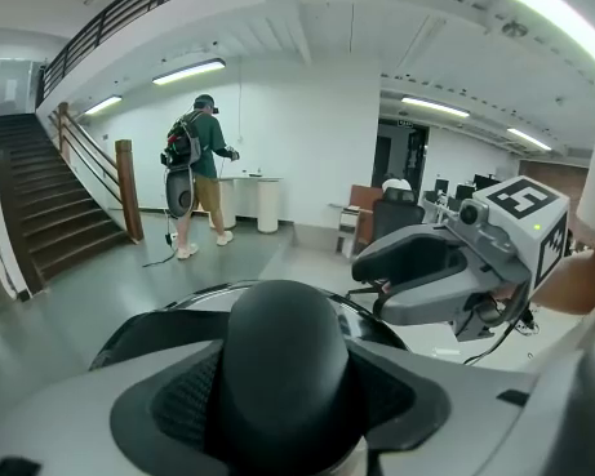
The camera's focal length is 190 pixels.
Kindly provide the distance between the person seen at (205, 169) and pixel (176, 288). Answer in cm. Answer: 114.4 centimeters
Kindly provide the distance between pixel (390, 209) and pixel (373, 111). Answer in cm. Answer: 151.7 centimeters
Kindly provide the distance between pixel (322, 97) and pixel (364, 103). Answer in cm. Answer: 58.3 centimeters
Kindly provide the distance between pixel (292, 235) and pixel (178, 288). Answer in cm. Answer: 172.2 centimeters
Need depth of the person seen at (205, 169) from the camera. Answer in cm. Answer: 173.6 centimeters
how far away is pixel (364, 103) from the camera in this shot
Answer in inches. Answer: 91.5 inches
